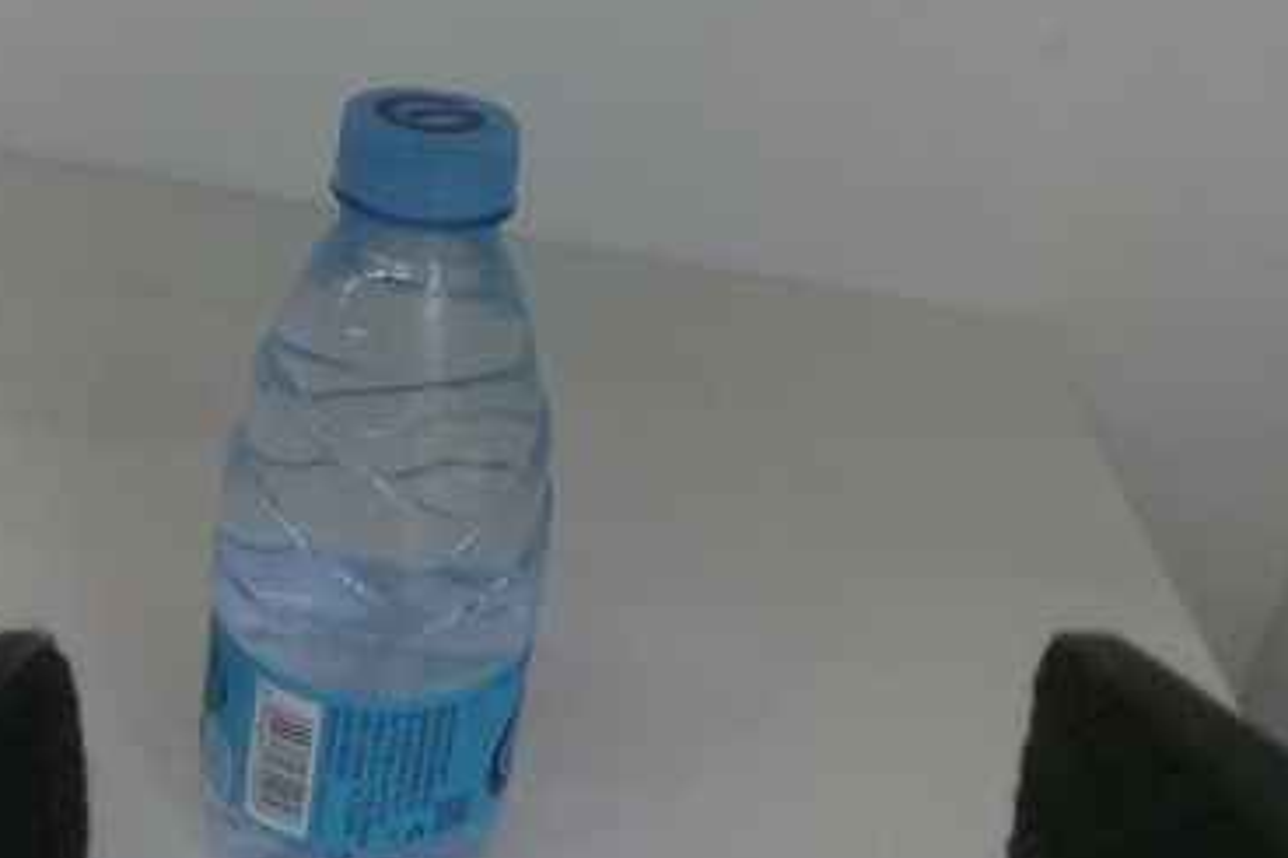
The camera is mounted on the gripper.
Q: Teleop here, how wide is the blue cap so I can set the jaws in cm?
A: 3 centimeters or so.
Q: Estimate the camera's range to the bottle. Give it in cm.
A: Its depth is about 28 centimeters.
Q: What's the range from the camera to the blue cap in cm?
A: Estimated at 27 centimeters.
